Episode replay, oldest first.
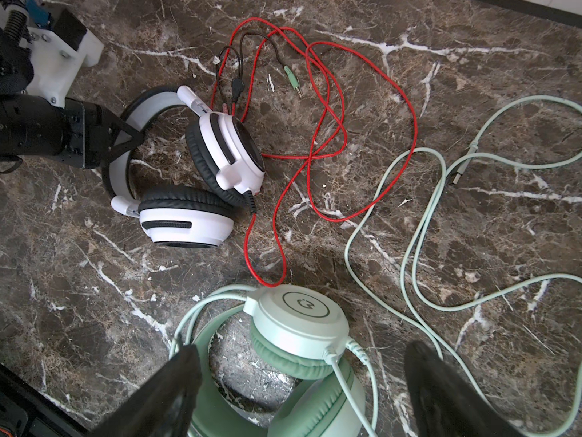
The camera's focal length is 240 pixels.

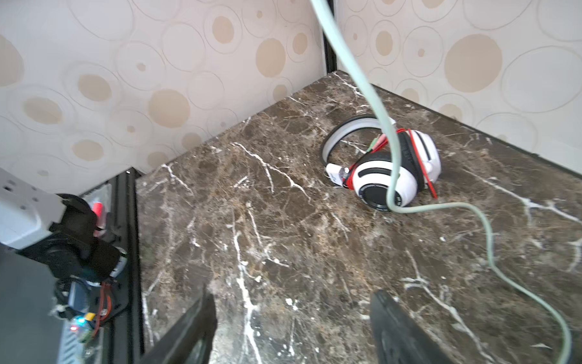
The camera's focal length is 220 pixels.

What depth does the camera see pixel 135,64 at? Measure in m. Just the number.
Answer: 0.528
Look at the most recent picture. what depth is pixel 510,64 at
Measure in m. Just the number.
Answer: 0.382
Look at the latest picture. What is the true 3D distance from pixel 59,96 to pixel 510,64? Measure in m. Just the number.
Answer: 0.926
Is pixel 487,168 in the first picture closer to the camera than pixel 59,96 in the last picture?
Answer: yes
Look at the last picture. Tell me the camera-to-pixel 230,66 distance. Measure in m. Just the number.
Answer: 0.636
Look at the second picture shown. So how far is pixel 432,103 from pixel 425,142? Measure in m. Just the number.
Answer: 0.279
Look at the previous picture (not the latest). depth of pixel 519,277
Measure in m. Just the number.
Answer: 0.265
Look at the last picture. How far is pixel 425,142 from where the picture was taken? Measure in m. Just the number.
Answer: 0.336
